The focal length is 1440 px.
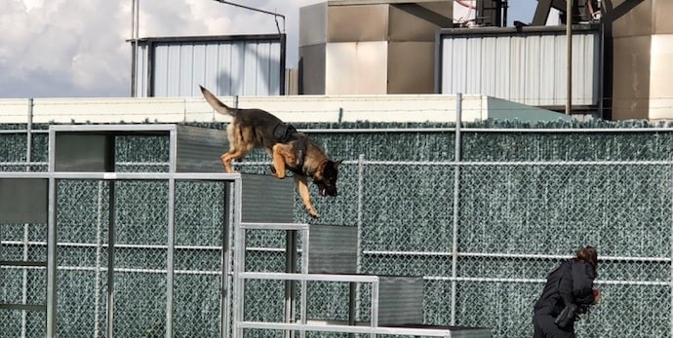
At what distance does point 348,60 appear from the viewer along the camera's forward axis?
29.8 metres

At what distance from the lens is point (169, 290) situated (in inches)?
429

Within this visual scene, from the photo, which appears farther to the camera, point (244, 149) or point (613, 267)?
point (613, 267)

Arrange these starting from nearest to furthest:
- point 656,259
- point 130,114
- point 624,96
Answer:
point 656,259
point 130,114
point 624,96

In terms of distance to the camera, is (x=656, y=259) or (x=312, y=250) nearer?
(x=312, y=250)

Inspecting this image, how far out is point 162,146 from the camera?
52.3ft

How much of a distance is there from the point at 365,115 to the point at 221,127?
5.38ft

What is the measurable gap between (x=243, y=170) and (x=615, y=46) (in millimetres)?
12984

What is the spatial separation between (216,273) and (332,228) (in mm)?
4620

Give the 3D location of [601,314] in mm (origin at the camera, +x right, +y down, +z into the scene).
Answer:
(2633, 1445, 14273)

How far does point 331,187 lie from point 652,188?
4.15 metres

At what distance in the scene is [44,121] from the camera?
17.2 meters

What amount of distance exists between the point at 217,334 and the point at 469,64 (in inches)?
522

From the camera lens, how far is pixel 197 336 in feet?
51.5

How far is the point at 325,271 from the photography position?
36.8 feet

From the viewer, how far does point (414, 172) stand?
1497cm

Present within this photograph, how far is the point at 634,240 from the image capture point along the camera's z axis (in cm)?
1423

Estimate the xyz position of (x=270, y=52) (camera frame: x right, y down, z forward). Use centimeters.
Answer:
(-139, -248, 3036)

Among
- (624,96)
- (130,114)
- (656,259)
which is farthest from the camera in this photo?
(624,96)

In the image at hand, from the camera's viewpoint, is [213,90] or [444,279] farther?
[213,90]

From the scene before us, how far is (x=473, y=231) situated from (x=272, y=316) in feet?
7.80

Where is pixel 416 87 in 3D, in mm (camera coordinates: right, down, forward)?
(1637, -1667, 29203)

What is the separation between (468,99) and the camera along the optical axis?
15609 mm
